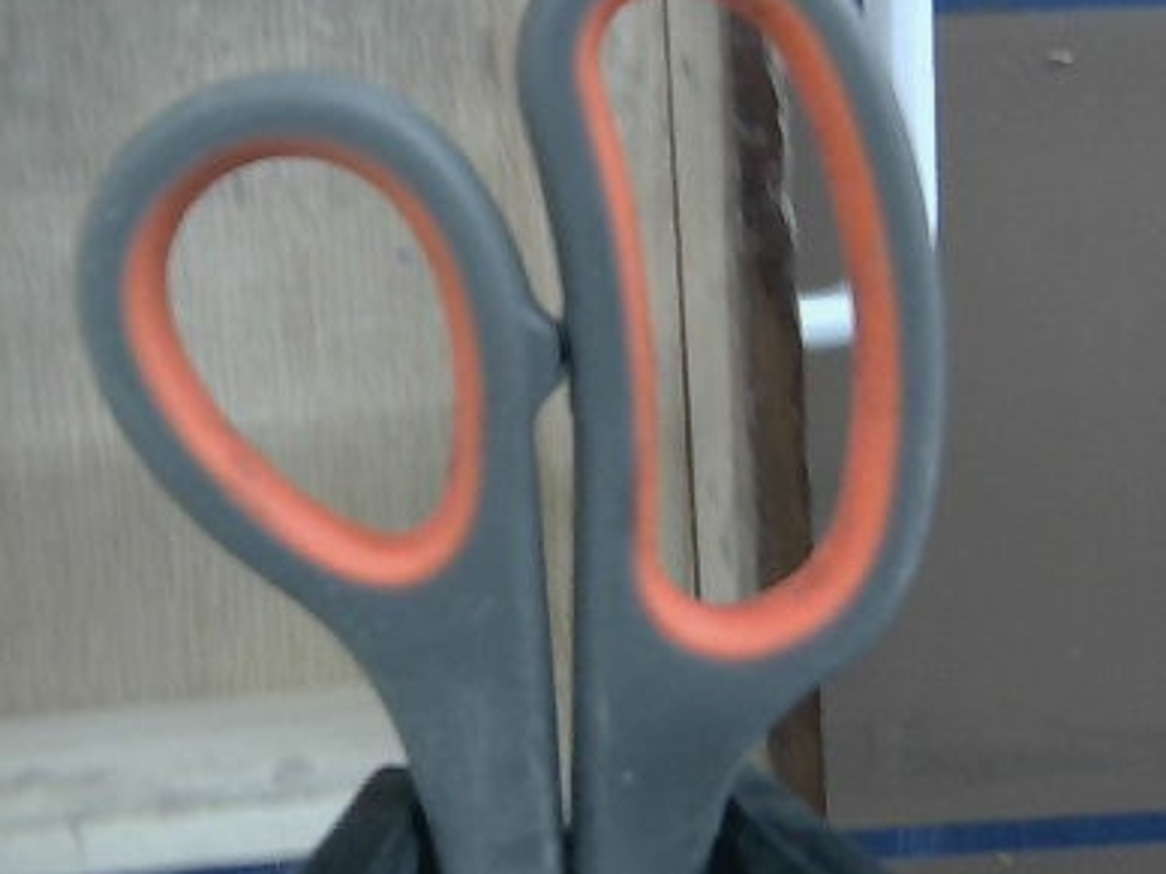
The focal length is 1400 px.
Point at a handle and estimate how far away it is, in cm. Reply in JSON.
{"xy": [683, 683], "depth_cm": 14.4}
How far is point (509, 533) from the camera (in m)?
0.142
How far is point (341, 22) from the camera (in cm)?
26.1
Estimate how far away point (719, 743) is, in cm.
14.5
